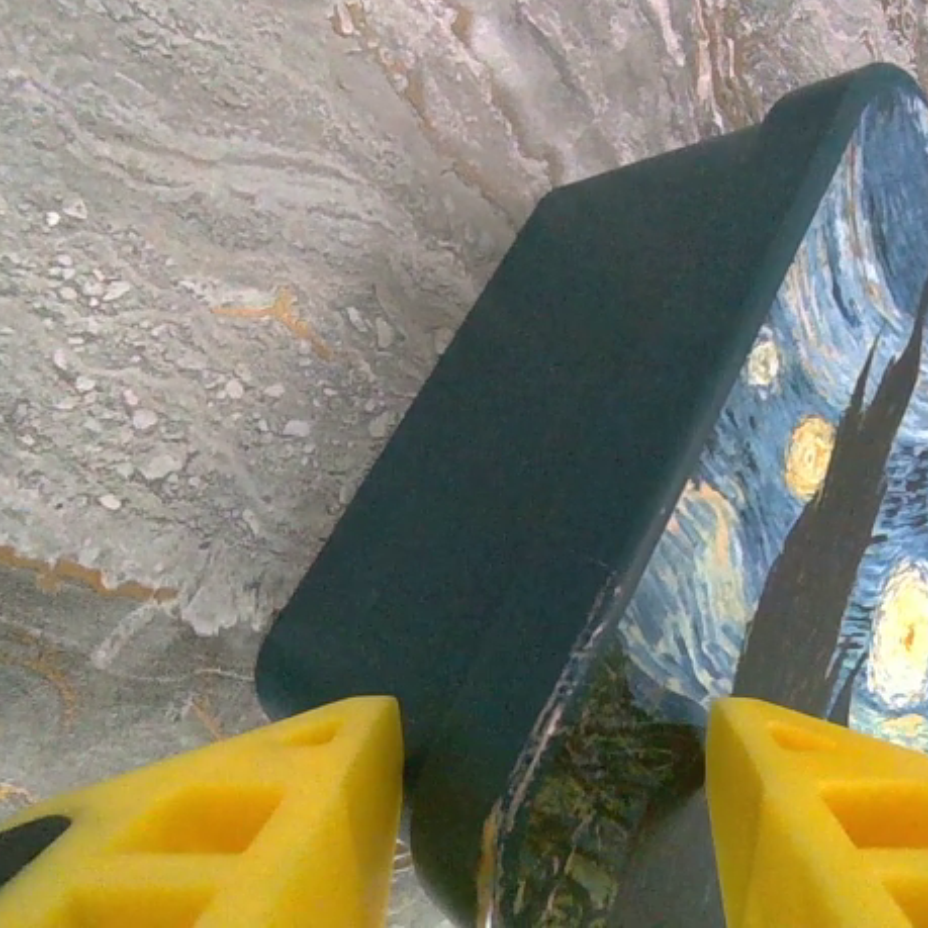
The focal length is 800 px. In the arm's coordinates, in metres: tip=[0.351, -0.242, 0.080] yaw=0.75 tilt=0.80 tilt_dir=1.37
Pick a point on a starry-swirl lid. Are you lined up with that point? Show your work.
Starry-swirl lid: at (898, 526)
Where the gripper would land if lowered vertically: (554, 742)
Error right in the picture ~ 0.056 m
Error up in the picture ~ 0.022 m
Picture right, in the arm's axes = (cos(yaw), sin(yaw)) = (cos(0.75), sin(0.75)) = (0.732, 0.682)
Picture up, in the arm's axes = (-sin(yaw), cos(yaw)) = (-0.682, 0.732)
Move = error right * picture right + error up * picture up = 0.056 * (0.732, 0.682) + 0.022 * (-0.682, 0.732) = (0.026, 0.054) m
New position = tip + move = (0.351, -0.242) + (0.026, 0.054) = (0.377, -0.188) m
Distance to move = sqrt(0.026**2 + 0.054**2) = 0.060 m
Lined up (within 0.02 m)? 0.060 >= 0.02, so no
